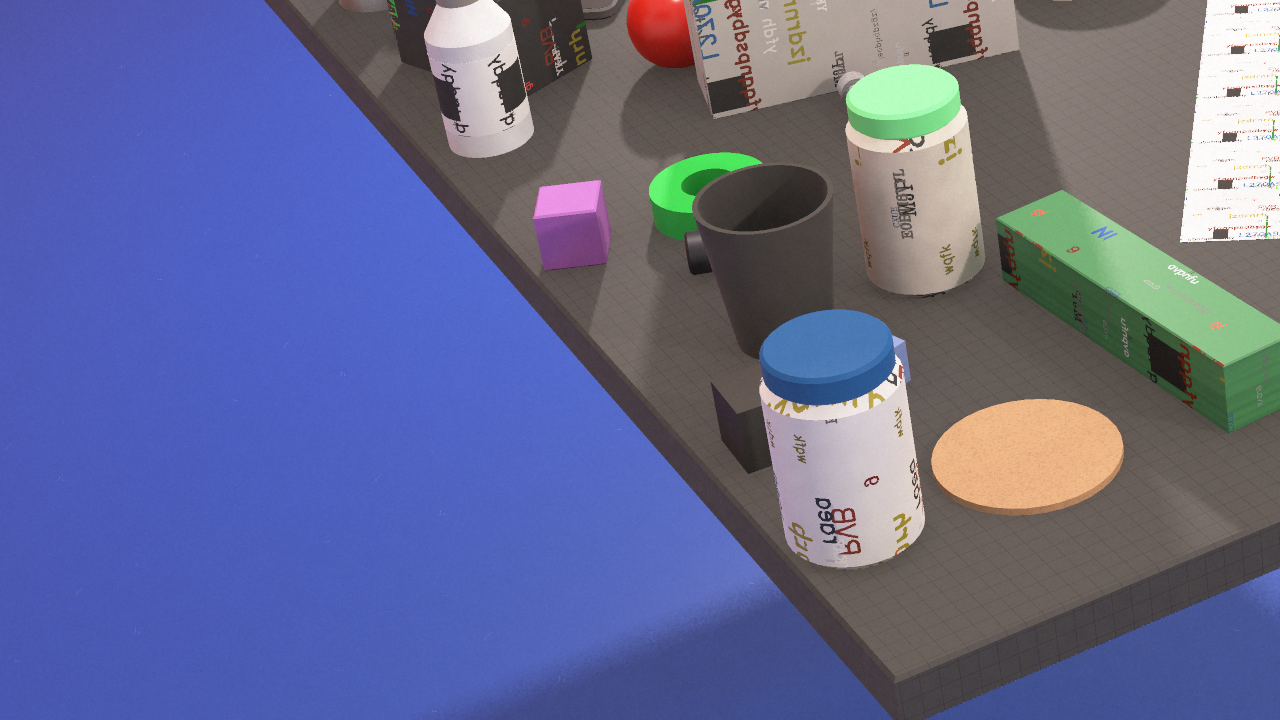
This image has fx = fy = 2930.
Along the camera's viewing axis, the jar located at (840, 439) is 134 centimetres out.
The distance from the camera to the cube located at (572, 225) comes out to 166 centimetres.
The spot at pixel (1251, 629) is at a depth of 236 centimetres.
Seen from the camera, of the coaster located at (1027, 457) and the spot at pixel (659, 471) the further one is the spot at pixel (659, 471).
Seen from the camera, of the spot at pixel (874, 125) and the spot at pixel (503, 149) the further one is the spot at pixel (503, 149).
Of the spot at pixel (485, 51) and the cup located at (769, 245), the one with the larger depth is the spot at pixel (485, 51).
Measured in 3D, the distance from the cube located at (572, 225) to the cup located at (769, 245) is 19 centimetres.
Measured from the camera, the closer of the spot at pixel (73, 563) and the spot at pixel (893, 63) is the spot at pixel (893, 63).
